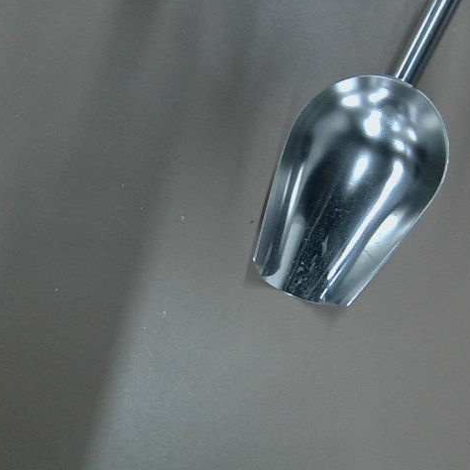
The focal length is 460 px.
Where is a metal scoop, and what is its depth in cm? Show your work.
Location: (362, 167)
Edge pixels: (305, 109), (442, 178)
Size in the image = sqrt((442 - 305)**2 + (178 - 109)**2) = 153 px
Real size ~ 9.2 cm
Depth = focal length * real size / size in the image = 460 * 9.2 / 153 = 27.7 cm
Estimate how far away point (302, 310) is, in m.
0.312
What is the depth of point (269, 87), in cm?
30.2
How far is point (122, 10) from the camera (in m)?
0.290
